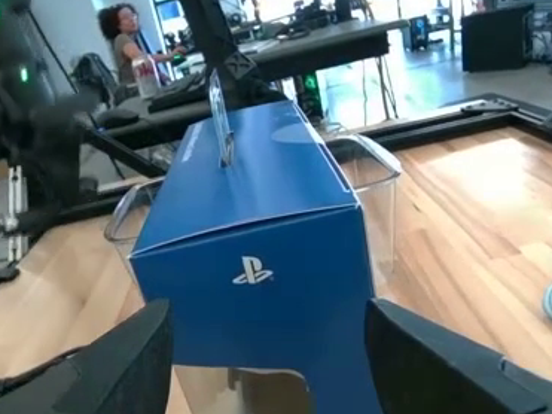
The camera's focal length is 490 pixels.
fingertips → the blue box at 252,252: 2.4 centimeters
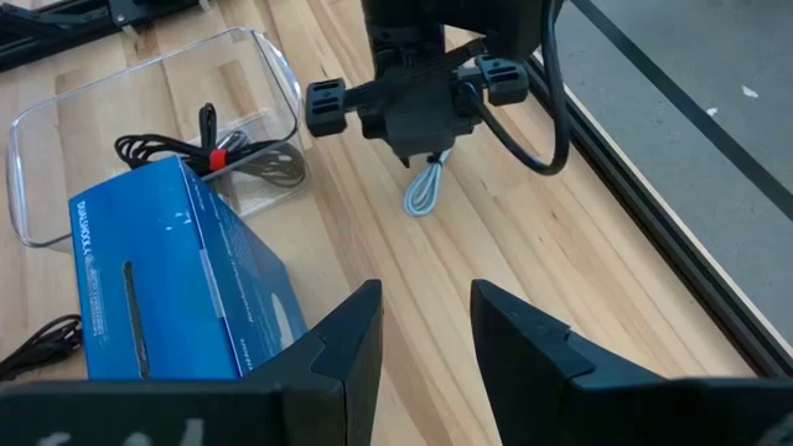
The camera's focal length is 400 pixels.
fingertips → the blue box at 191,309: 13.0 centimeters
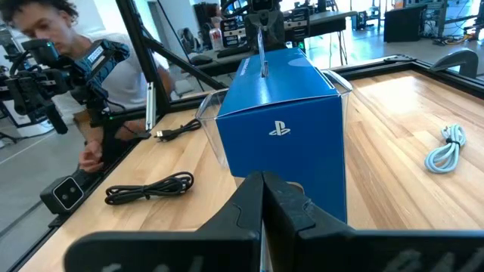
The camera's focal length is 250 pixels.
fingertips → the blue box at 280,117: 3.3 centimeters
